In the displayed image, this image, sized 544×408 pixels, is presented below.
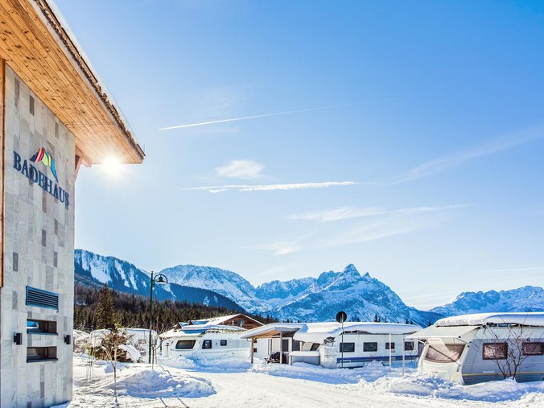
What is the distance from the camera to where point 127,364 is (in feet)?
93.0

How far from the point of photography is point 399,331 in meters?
35.8

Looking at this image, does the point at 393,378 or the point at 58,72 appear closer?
the point at 58,72

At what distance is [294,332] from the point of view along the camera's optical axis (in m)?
36.9

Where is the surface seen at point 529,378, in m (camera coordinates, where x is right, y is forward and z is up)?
(10.00, 22.06, -6.79)

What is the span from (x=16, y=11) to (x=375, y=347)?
30396 millimetres

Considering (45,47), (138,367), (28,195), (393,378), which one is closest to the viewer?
(45,47)

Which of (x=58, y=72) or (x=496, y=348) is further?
(x=496, y=348)

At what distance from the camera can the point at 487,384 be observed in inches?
768

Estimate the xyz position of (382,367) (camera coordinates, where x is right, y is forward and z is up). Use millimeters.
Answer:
(6368, 32656, -9402)

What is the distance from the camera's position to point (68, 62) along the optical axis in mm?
12242

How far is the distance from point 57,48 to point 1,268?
4.75 metres

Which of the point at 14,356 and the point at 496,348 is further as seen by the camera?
the point at 496,348

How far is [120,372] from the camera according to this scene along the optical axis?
71.7 feet

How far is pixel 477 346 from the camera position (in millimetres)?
21187

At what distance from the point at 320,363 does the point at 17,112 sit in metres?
25.0

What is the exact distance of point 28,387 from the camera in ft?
43.6

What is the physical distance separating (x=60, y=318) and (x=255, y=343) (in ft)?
107

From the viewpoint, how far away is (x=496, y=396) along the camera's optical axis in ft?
60.6

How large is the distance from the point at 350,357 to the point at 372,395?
1526 centimetres

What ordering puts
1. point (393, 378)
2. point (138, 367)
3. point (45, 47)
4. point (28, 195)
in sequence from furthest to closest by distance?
1. point (138, 367)
2. point (393, 378)
3. point (28, 195)
4. point (45, 47)

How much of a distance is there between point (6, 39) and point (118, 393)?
11456 millimetres

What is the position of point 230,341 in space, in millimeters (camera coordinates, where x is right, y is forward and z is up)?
(-3279, 44906, -10891)
